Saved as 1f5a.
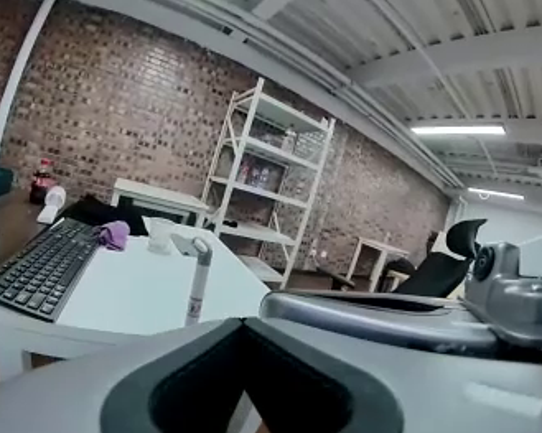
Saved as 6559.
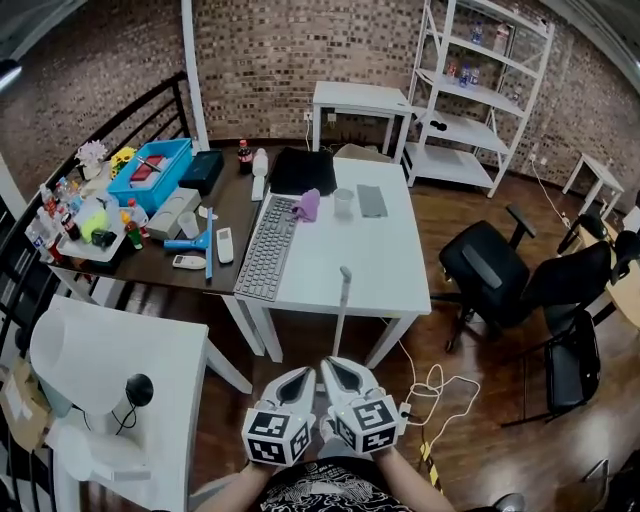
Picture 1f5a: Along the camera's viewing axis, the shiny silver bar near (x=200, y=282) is 1.1 feet out.
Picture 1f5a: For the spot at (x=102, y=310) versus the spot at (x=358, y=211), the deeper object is the spot at (x=358, y=211).
